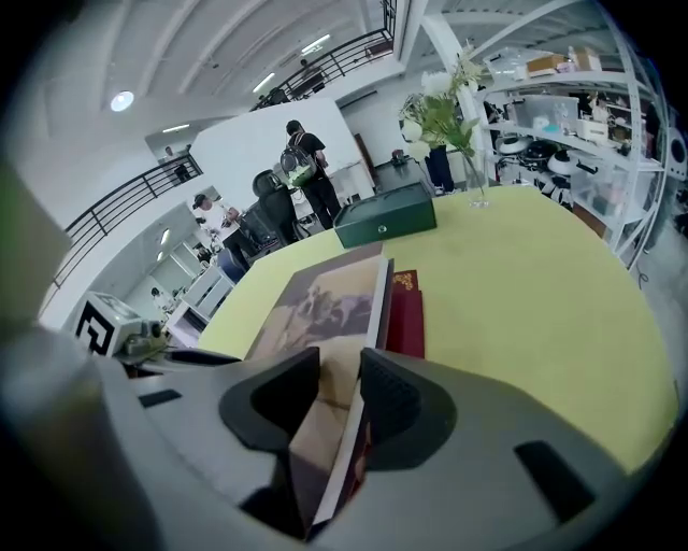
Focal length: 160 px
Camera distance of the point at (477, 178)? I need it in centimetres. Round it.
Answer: Roughly 28 centimetres from the viewpoint.
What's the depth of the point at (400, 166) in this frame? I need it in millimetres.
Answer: Close to 4072 millimetres.
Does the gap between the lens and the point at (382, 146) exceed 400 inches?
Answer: No
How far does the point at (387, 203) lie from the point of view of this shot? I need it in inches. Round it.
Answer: Depth: 15 inches.
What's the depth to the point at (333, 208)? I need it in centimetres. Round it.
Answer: About 207 centimetres.
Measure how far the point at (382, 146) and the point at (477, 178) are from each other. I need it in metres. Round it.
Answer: Roughly 5.62 metres in a straight line.
